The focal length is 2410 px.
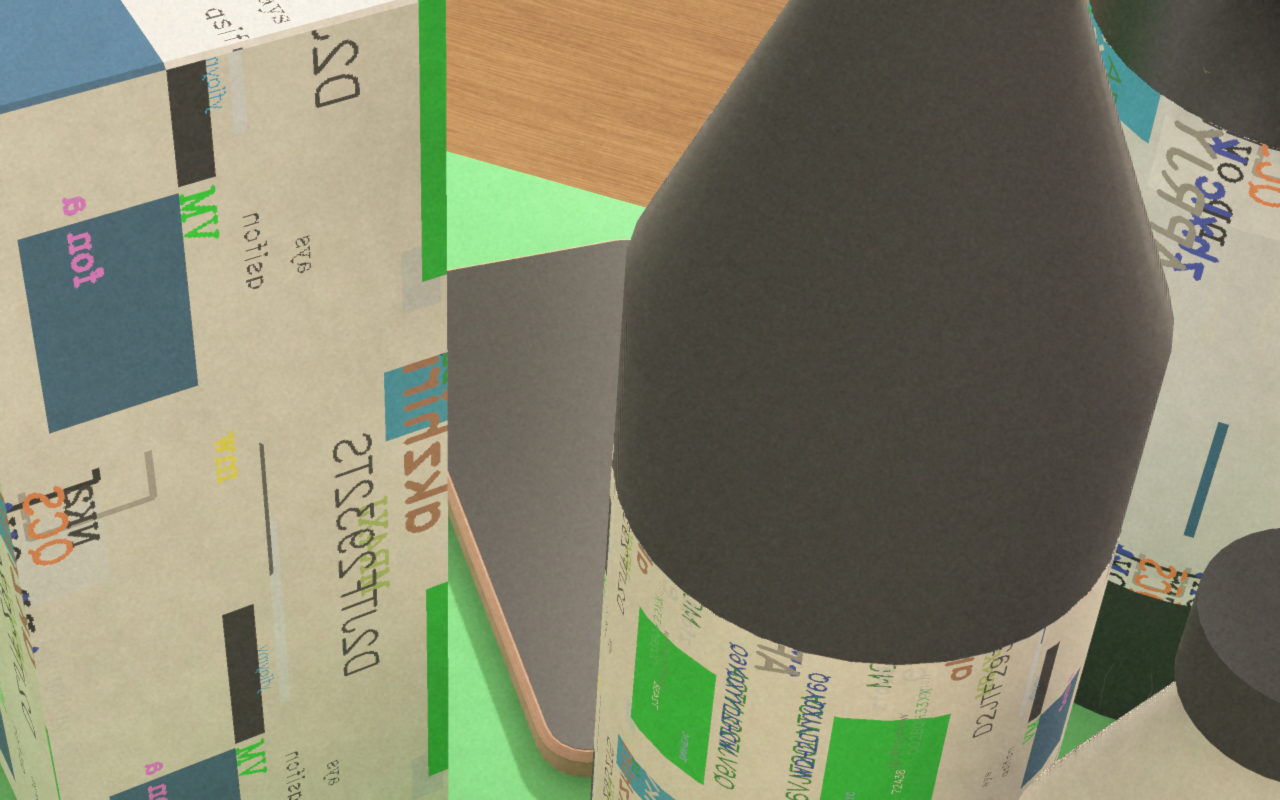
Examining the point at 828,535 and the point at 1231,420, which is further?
the point at 1231,420

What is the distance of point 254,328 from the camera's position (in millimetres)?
376

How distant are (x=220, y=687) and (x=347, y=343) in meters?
0.077

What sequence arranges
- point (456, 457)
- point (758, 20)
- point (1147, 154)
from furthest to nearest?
point (758, 20) → point (456, 457) → point (1147, 154)

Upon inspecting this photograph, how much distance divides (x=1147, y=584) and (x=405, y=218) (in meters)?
0.191

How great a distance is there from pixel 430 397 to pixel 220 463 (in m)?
0.038

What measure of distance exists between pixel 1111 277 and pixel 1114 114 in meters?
0.021

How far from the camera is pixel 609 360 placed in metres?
0.579

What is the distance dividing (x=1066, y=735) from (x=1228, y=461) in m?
0.083

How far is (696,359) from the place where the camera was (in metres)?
0.313

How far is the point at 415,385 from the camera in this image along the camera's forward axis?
403mm

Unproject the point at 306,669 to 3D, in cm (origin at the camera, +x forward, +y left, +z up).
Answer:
(43.7, 6.0, -4.9)

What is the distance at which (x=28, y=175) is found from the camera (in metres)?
0.335

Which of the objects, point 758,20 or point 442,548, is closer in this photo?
point 442,548

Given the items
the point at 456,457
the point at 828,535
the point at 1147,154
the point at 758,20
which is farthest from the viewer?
the point at 758,20

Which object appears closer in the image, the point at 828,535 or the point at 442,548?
the point at 828,535

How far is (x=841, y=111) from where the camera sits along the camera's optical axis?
0.293 metres

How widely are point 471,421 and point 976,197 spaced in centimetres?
28.2

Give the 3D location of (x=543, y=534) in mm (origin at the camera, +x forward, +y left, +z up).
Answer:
(537, 22, -30)

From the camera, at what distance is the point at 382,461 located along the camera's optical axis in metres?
0.411

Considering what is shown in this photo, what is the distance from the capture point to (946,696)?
337mm

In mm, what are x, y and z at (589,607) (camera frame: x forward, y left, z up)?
(523, 11, -45)

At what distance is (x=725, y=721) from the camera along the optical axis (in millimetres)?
349
